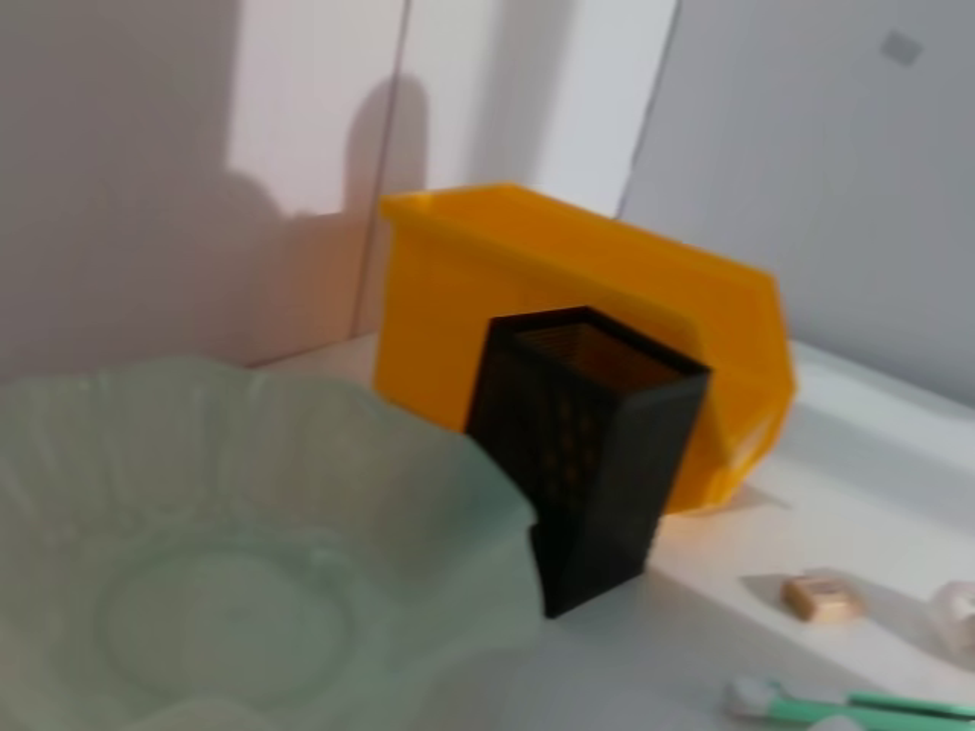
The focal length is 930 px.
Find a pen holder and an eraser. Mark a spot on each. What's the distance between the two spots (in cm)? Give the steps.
Pen holder: pixel (596, 442), depth ≈ 35.9 cm
Eraser: pixel (823, 599), depth ≈ 43.1 cm
Gap across the image ≈ 13.7 cm
Depth gap = 43.1 − 35.9 = 7.2 cm
Straight-line distance = √(gap across the image² + depth gap²) = √(13.7² + 7.2²) = 15.5 cm
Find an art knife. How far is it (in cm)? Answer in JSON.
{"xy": [869, 702], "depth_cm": 37.2}
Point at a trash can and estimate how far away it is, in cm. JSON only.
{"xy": [457, 305], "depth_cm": 49.4}
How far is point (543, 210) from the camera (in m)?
0.591
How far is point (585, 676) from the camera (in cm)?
36.3
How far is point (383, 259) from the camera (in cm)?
62.2
